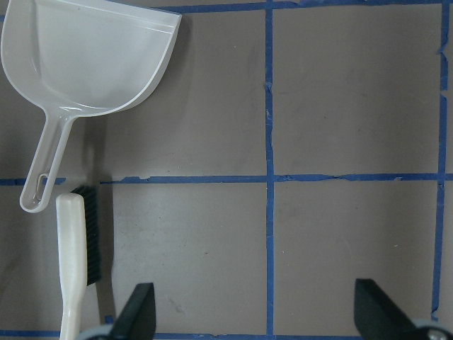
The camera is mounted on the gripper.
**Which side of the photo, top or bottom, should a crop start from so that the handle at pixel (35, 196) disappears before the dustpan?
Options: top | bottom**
bottom

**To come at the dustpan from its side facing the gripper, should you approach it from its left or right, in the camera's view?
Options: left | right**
right

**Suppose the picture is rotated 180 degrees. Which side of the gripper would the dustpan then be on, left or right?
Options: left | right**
right

